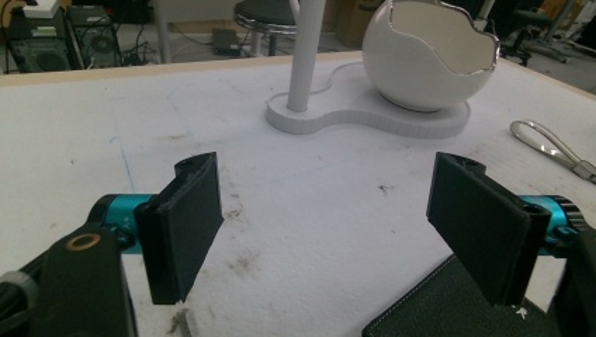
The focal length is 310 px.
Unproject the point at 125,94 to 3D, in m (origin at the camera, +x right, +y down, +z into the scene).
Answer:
(-0.170, -0.073, 0.299)

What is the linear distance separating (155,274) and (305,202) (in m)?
0.15

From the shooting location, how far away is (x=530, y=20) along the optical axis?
10.257 feet

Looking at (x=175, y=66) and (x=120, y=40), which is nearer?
(x=175, y=66)

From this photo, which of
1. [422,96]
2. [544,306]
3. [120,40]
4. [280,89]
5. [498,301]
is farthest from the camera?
[120,40]

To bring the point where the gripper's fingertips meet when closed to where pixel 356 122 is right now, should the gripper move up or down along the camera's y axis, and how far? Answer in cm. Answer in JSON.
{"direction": "up", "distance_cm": 5.5}

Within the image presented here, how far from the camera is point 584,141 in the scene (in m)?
0.36

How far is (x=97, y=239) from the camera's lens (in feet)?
0.21

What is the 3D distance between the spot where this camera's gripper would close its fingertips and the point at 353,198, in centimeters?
12.2

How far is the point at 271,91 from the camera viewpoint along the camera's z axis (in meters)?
0.35

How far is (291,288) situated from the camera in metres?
0.17

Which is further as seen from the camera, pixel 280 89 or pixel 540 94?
pixel 540 94

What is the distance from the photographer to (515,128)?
342 millimetres

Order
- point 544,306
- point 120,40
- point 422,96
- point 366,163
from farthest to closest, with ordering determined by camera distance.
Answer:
point 120,40, point 422,96, point 366,163, point 544,306

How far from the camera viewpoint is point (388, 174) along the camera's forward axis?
259 mm

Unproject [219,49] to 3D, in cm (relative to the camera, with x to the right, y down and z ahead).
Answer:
(-52.6, -80.0, 204.9)

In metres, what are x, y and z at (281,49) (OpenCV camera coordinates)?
(-0.122, -0.887, 2.275)

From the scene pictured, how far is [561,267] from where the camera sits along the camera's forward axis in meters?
0.21

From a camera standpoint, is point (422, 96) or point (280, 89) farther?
point (280, 89)

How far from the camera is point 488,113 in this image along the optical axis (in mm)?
388

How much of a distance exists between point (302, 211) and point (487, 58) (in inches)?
10.43

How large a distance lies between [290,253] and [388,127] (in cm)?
18.4

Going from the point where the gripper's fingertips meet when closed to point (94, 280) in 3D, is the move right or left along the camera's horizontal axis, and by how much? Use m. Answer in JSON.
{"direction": "left", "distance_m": 0.046}

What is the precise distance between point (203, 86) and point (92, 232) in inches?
11.61

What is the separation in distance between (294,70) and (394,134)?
12.0cm

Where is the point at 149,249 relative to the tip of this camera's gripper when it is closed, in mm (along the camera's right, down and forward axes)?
(-44, 11, -44)

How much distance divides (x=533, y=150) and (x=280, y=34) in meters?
0.92
